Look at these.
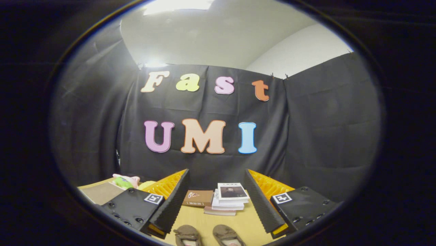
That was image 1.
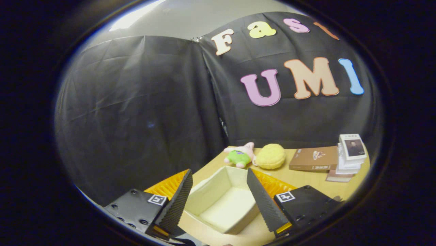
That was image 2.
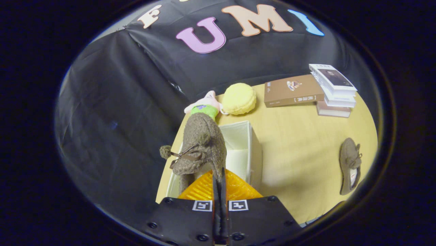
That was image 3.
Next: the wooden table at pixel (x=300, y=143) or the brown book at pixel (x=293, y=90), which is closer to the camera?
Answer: I'd say the wooden table.
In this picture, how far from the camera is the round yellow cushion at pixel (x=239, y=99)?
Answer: Roughly 17.9 inches from the viewpoint.
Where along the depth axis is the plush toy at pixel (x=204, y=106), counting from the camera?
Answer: Around 20.9 inches.
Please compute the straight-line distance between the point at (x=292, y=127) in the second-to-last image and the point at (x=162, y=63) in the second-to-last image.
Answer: Approximately 45.6 inches.
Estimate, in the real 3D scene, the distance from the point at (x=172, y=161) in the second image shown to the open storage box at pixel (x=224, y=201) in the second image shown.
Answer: 17.6 inches
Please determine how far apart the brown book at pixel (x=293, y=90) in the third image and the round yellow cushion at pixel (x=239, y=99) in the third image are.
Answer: 9.7 inches or so.
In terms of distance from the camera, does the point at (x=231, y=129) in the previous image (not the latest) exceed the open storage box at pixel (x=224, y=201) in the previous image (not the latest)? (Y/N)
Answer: Y
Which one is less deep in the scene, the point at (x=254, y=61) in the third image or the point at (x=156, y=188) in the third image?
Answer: The nearer one is the point at (x=156, y=188) in the third image.
